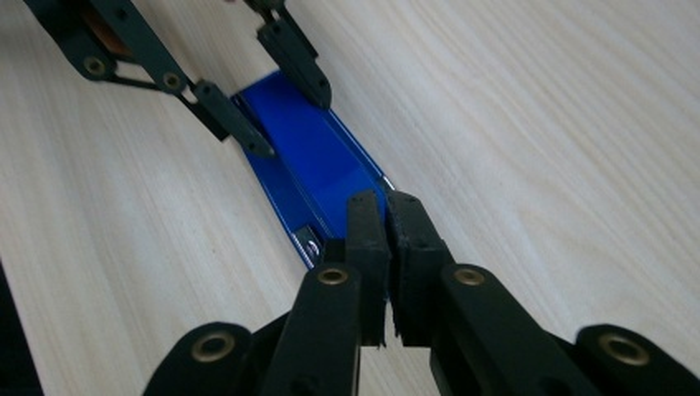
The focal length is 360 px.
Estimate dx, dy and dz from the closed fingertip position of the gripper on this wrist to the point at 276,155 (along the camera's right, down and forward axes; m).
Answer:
(-0.044, -0.027, 0.063)

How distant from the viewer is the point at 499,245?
7.12 inches

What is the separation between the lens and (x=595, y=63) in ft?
0.69

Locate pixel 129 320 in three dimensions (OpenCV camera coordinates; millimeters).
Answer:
(-107, 60, 174)

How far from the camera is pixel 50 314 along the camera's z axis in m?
0.18

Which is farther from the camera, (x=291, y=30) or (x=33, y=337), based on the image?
(x=33, y=337)

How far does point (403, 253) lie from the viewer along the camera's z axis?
77mm

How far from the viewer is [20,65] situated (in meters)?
0.22

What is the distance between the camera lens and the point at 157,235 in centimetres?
18.5

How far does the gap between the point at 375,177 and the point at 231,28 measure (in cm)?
13.3

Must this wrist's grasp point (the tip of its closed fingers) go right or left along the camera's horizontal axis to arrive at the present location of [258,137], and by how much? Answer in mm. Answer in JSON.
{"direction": "left", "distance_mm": 50}

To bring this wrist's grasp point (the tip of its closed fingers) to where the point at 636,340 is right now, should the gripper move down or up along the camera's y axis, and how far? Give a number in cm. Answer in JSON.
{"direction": "down", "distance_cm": 1.6}

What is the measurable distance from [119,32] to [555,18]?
0.23 metres

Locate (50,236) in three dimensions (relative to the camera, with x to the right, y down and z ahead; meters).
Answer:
(-0.157, 0.021, 0.186)

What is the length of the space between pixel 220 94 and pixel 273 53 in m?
0.03

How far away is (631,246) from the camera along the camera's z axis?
179 mm

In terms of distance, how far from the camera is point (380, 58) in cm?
21.2

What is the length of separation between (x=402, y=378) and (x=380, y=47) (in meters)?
0.18

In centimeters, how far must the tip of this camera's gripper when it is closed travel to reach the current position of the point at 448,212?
8.5

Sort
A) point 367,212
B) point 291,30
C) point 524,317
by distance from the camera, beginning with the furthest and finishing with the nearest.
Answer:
point 291,30, point 367,212, point 524,317

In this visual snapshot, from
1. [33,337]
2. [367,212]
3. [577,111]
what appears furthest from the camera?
[577,111]

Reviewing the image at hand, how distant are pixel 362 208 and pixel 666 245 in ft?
0.59

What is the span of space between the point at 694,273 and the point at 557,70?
0.413 feet

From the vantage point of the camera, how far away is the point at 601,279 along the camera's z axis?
175 mm

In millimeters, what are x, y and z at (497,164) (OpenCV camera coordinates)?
(80, -18, 193)

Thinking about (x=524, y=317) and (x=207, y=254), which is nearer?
(x=524, y=317)

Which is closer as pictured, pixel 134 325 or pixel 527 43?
pixel 134 325
